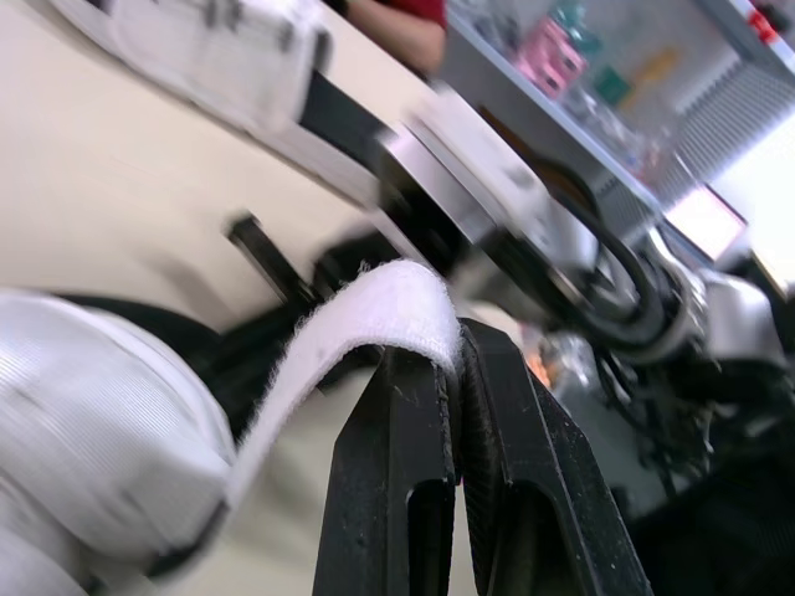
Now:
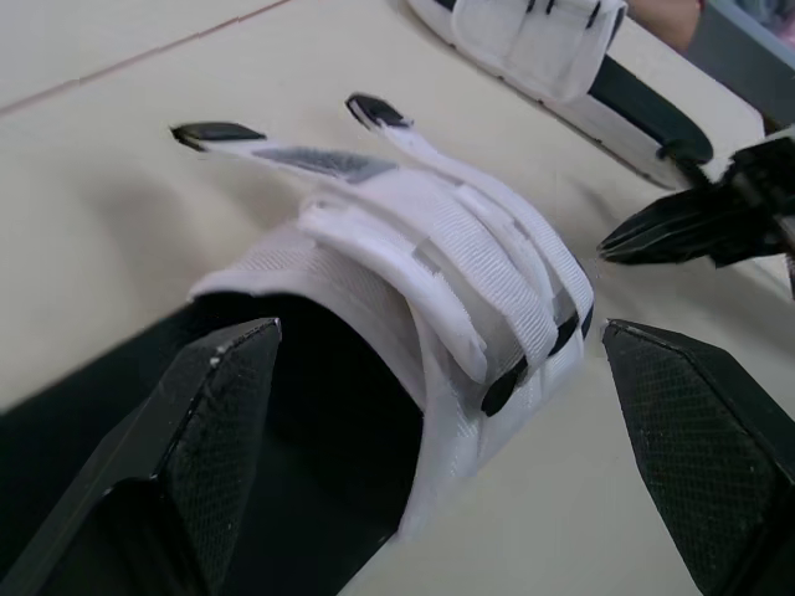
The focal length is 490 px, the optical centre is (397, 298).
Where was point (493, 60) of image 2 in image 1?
[178, 81]
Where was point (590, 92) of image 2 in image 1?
[301, 123]
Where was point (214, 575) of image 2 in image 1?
on the gripper
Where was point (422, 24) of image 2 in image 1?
[72, 28]
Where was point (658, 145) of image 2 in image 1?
[377, 180]
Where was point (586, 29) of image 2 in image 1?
[283, 53]
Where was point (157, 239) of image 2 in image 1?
out of view
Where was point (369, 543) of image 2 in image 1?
out of view
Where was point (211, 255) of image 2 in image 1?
out of view
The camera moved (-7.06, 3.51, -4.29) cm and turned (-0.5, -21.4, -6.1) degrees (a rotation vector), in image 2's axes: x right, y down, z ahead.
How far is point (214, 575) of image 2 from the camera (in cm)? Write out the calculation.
In image 1: it moves with the camera, so can't triangulate
Depth ≈ 6.8 cm
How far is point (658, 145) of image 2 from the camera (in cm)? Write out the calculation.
In image 1: (377, 180)
Lens distortion: small
Corrected for the turn = (377, 180) rotated by (0.5, 21.4, 6.1) degrees = (580, 177)
Disparity in x = 580 − 658 = -78 px
Pixels from centre = 580 − 397 = 183 px
Depth = (focal length × move right − pixels from centre × move ahead) / disparity = (490 × (-7.06) − 183 × (-4.29)) / (-78) = (-3459.4 − (-785.07)) / (-78) = -2674.33 / (-78) = 34.3 cm
